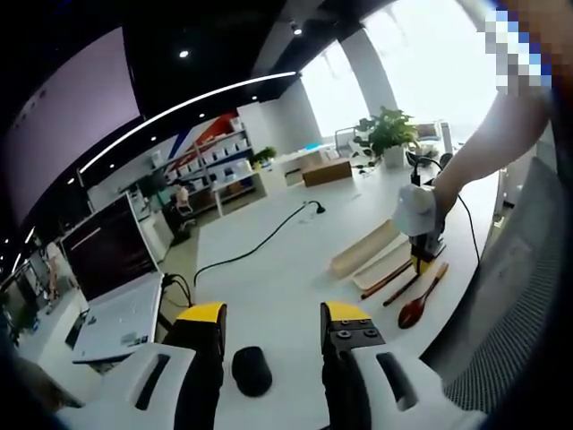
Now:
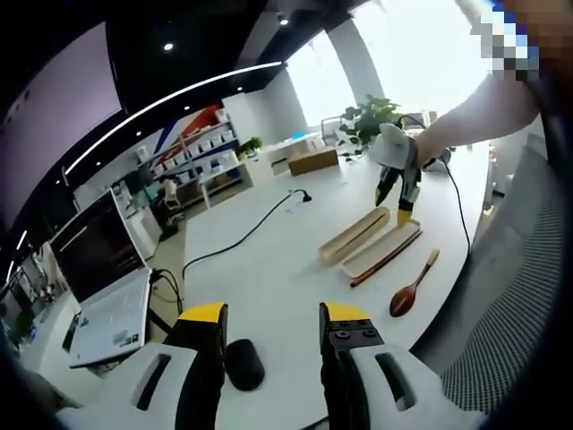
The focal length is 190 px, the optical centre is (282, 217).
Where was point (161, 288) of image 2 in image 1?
[172, 292]
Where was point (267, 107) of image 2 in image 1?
[281, 116]
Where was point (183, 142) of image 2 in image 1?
[198, 149]
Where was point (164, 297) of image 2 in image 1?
[175, 302]
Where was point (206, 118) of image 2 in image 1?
[220, 126]
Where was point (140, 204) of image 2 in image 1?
[152, 208]
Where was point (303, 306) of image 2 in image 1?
[313, 316]
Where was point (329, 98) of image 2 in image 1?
[342, 109]
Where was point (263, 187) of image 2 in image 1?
[277, 197]
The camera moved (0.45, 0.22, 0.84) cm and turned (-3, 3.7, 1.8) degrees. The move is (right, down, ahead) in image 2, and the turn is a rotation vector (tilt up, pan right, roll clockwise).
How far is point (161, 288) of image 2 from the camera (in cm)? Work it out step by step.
Match in image 1: (172, 292)
Lens distortion: too large to triangulate
Depth: about 205.7 cm
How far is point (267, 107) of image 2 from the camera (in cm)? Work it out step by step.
Match in image 1: (281, 116)
Lens distortion: too large to triangulate
Depth: about 487.0 cm
